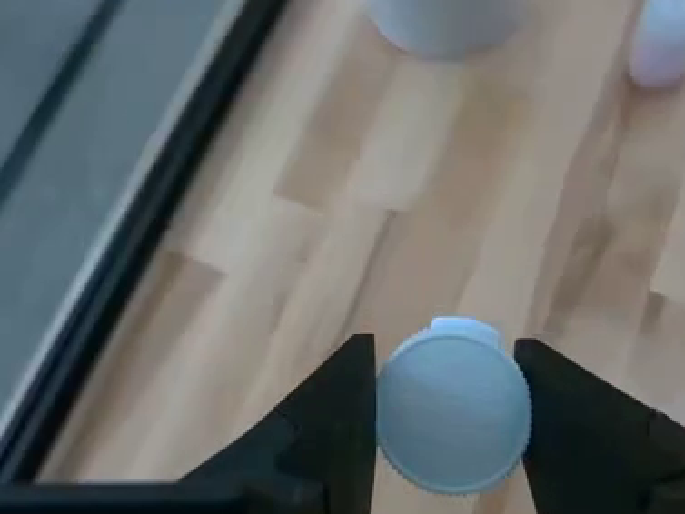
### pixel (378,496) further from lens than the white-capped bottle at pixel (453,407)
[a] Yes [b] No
[a] Yes

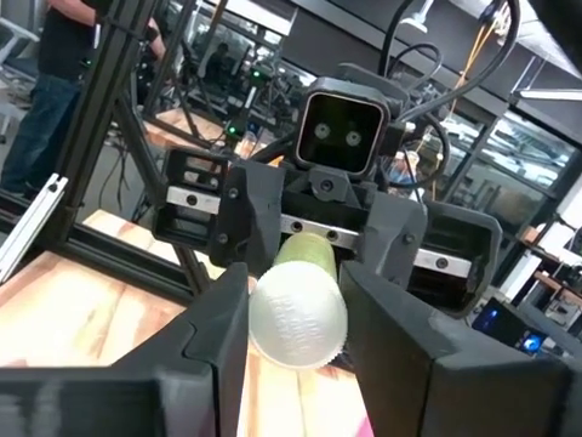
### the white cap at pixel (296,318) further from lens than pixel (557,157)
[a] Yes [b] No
[b] No

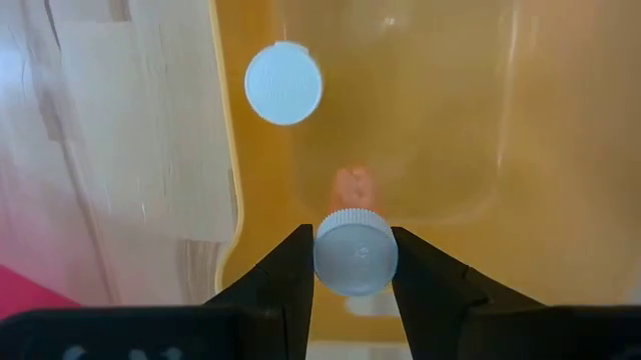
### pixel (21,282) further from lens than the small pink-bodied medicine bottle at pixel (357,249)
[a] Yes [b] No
[a] Yes

